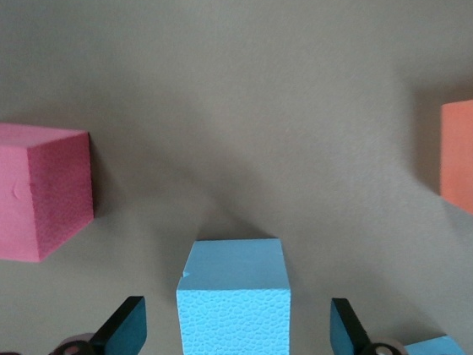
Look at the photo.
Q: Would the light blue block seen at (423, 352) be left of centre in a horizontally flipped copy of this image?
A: yes
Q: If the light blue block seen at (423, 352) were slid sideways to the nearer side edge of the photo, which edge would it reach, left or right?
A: right
